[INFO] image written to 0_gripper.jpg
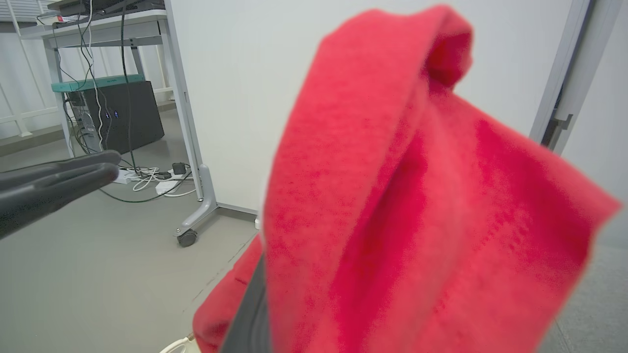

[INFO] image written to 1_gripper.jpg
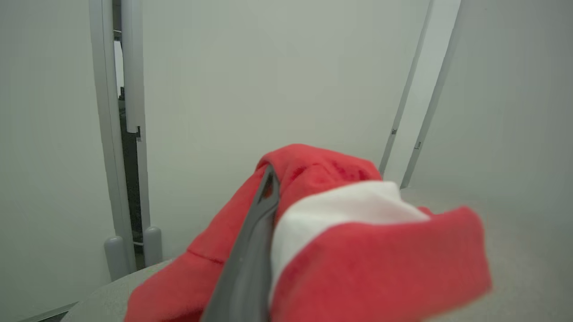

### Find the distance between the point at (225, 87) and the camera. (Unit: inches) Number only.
19.6

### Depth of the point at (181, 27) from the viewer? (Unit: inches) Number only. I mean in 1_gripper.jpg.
16.1

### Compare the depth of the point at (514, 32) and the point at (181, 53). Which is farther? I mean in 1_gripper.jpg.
point at (514, 32)

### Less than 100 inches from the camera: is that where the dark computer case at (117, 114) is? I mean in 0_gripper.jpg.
yes

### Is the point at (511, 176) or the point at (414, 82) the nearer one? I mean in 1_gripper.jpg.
point at (511, 176)

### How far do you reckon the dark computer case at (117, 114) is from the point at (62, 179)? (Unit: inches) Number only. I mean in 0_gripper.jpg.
76.9

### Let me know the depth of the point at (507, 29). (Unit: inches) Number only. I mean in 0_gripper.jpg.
17.9

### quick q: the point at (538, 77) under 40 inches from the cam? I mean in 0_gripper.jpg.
yes

